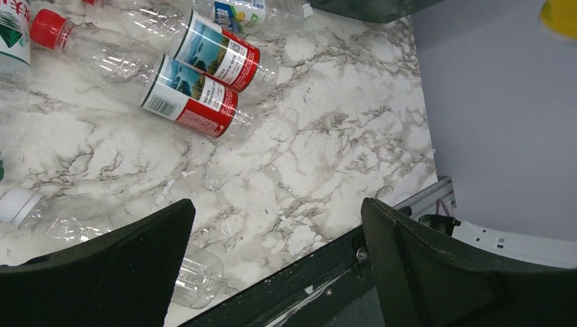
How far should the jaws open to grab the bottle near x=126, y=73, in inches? 2.8
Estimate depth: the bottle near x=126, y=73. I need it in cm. 33.1
